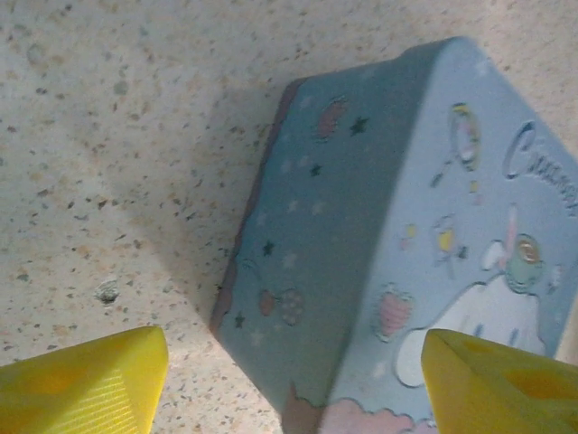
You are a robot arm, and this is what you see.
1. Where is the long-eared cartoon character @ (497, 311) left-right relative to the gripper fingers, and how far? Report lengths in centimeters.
8 right
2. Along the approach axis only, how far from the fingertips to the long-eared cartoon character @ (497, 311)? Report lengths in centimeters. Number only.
4
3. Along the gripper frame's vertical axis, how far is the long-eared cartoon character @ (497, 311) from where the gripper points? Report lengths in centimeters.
2 down
